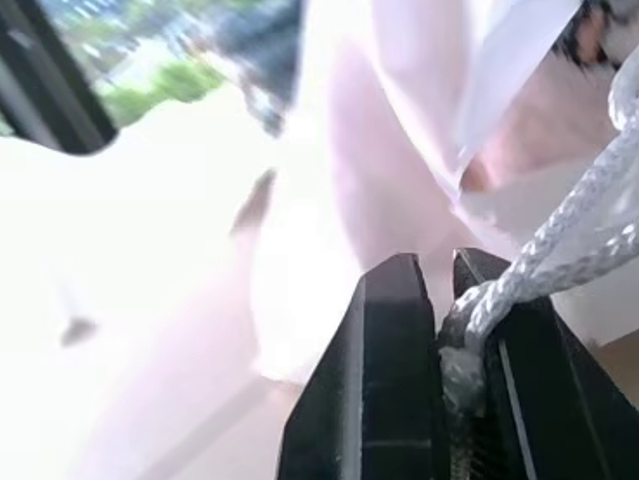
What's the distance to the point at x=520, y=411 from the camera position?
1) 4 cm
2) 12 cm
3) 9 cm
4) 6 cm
4) 6 cm
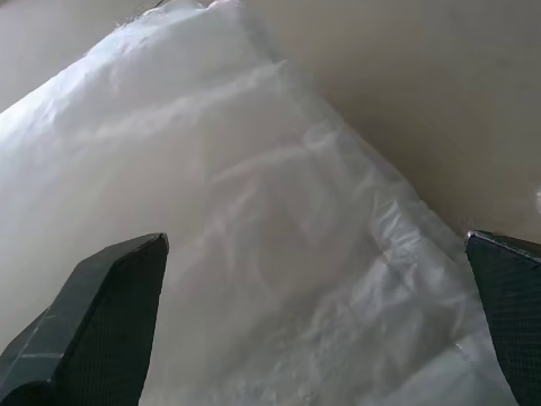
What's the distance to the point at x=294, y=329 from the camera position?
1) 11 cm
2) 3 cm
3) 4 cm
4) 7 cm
1) 11 cm
